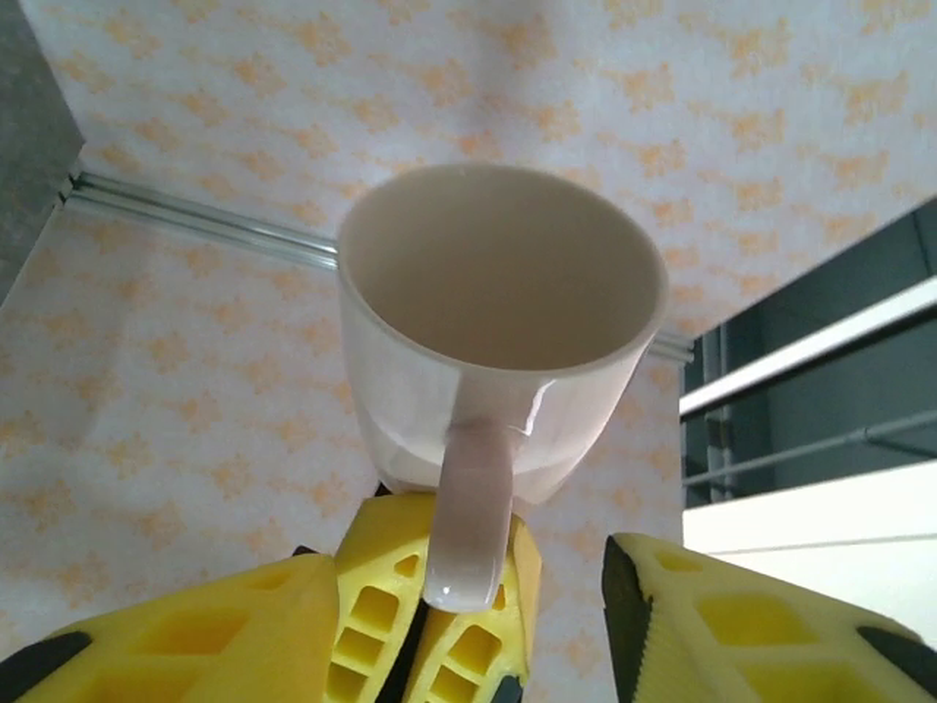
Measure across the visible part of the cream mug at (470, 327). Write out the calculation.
Physical size: about 10.0 cm
Edges: (380, 479), (560, 178)
Apparent size = sqrt((560 - 380)^2 + (479 - 178)^2) = 351 px
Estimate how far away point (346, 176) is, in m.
0.72
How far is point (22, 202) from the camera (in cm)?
62.8
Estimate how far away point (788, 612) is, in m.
0.06
